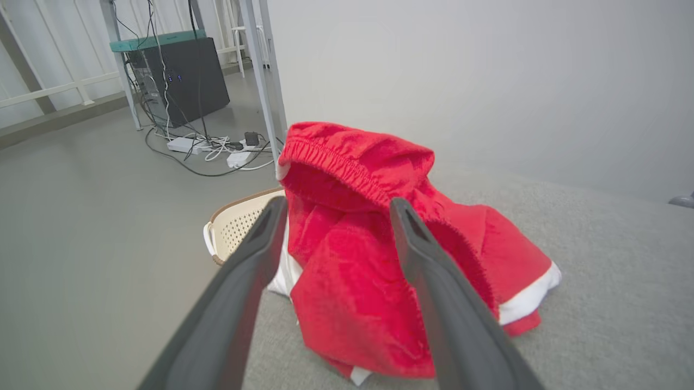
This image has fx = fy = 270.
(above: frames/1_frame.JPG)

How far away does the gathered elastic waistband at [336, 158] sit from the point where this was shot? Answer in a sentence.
The gathered elastic waistband at [336, 158] appears at a camera distance of 188 millimetres.
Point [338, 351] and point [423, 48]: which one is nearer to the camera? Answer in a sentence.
Comparing point [338, 351] and point [423, 48], the smaller distance from the camera belongs to point [338, 351].
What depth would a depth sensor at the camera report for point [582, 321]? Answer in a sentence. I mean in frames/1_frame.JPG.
The camera sees point [582, 321] at a depth of 193 millimetres.
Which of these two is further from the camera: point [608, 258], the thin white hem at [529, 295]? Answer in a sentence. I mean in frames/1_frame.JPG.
From the camera's viewpoint, the farther of point [608, 258] and the thin white hem at [529, 295] is point [608, 258].
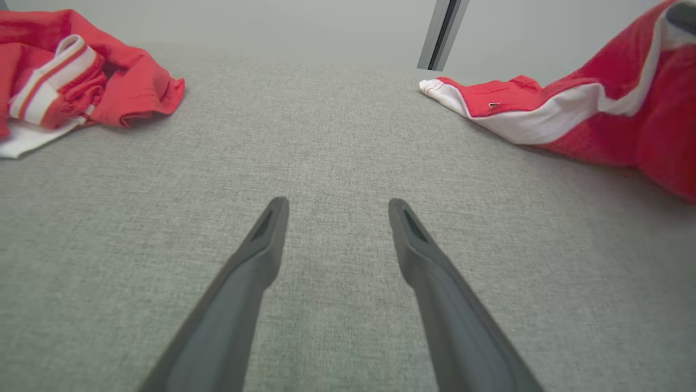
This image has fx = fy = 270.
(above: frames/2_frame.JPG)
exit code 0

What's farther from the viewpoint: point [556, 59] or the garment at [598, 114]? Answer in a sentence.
In terms of distance to the camera, between point [556, 59] and the garment at [598, 114] the larger belongs to point [556, 59].
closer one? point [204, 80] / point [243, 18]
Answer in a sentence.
Between point [204, 80] and point [243, 18], the one that comes first in depth is point [204, 80].
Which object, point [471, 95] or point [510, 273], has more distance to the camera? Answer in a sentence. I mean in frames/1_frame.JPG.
Of point [471, 95] and point [510, 273], the camera is farther from point [471, 95].
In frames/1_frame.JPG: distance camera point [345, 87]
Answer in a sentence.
Point [345, 87] is at a depth of 734 millimetres.
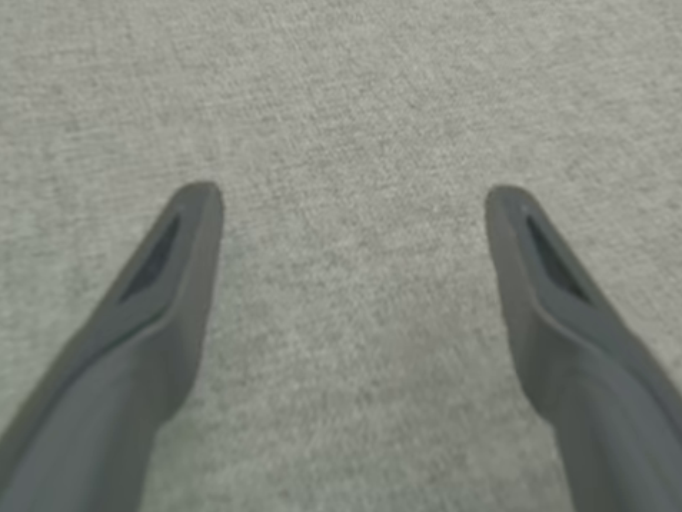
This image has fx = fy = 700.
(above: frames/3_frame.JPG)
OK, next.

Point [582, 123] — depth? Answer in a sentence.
The scene depth at point [582, 123] is 145 millimetres.
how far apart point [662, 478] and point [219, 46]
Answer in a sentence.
The direct distance between point [662, 478] and point [219, 46] works out to 125 millimetres.
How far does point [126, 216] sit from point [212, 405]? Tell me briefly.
Straight-line distance, point [212, 405] to point [126, 216]: 39 millimetres.
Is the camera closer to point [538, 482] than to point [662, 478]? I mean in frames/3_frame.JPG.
No
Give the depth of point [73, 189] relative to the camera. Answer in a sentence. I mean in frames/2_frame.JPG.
The scene depth at point [73, 189] is 154 millimetres.
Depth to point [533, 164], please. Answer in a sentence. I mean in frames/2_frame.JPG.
The distance between the camera and point [533, 164] comes out to 216 millimetres.
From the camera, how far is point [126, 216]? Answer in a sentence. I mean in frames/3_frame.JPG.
In camera coordinates, point [126, 216] has a depth of 123 millimetres.
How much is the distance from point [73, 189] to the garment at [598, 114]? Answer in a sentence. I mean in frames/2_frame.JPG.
As the crow flies, point [73, 189] to the garment at [598, 114] is 374 millimetres.
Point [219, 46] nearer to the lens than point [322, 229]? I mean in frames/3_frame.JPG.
No
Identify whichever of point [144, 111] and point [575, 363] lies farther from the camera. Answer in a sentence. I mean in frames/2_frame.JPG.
For point [144, 111] versus point [575, 363], the deeper object is point [144, 111].
